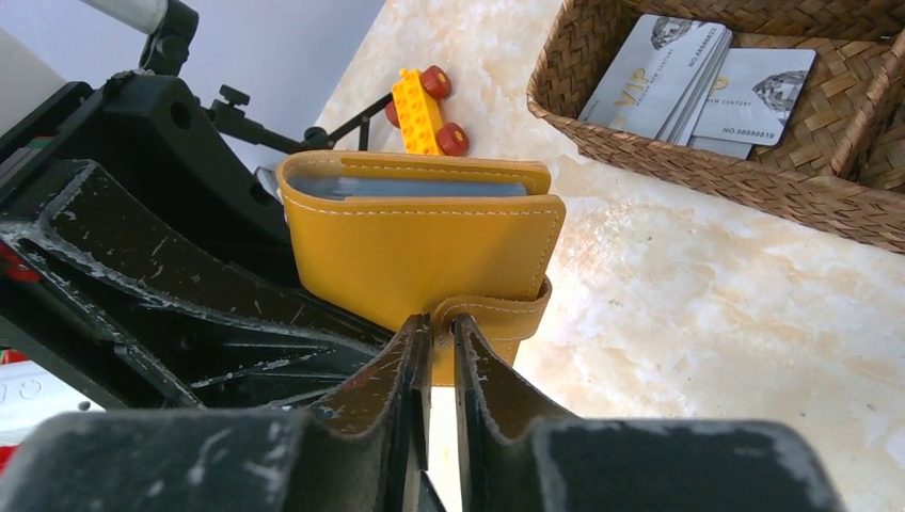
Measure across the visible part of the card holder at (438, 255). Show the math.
True size ≈ 7.2 cm
Opposite edges: (297, 262), (544, 276)
Size in the image = √((544 - 297)² + (276 - 262)²) = 247 px
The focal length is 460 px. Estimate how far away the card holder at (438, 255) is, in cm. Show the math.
Distance from the camera = focal length · true size / size in the image = 460 · 7.2 / 247 = 13.4 cm
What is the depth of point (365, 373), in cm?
9.4
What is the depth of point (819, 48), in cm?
24.0
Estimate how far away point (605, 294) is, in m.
0.29
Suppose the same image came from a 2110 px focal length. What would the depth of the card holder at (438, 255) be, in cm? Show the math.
Distance from the camera = focal length · true size / size in the image = 2110 · 7.2 / 247 = 61.5 cm
